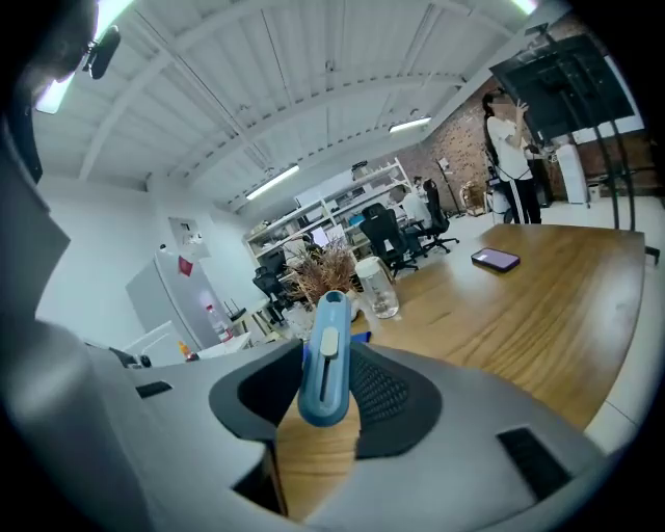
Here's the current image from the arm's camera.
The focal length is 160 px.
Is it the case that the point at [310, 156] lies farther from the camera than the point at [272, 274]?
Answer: yes
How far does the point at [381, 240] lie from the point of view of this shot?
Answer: Around 6.7 feet.
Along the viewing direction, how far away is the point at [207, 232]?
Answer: Maybe 6.8 feet.
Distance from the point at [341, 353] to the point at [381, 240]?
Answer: I get 6.9 feet.
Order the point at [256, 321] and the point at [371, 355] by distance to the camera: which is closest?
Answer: The point at [371, 355] sits closer.
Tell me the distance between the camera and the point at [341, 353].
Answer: Roughly 0.3 feet from the viewpoint.
